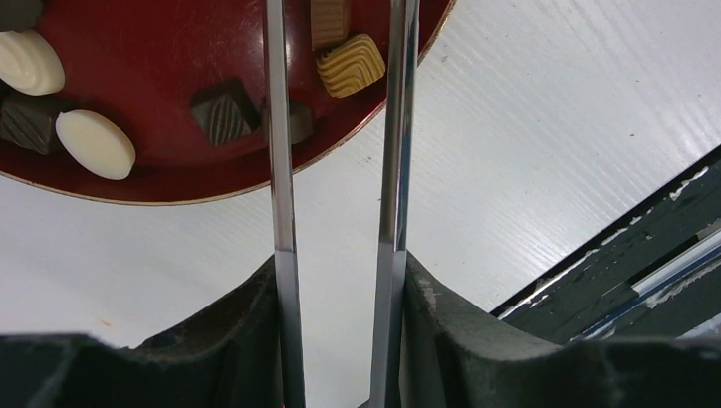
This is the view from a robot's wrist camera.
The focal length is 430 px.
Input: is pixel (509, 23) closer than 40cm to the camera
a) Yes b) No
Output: a)
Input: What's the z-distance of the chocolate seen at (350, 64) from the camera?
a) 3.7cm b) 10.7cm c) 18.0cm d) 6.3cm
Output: c)
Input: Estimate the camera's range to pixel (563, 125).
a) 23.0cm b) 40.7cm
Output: a)
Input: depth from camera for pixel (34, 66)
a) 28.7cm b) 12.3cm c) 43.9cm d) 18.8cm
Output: d)
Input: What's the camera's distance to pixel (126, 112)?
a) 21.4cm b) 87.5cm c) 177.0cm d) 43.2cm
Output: a)
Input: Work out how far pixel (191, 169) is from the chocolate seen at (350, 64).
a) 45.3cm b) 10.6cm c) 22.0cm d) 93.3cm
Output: b)
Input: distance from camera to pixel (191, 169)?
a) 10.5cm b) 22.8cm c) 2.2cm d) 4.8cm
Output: b)
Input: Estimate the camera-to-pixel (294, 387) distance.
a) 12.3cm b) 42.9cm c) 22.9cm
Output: a)
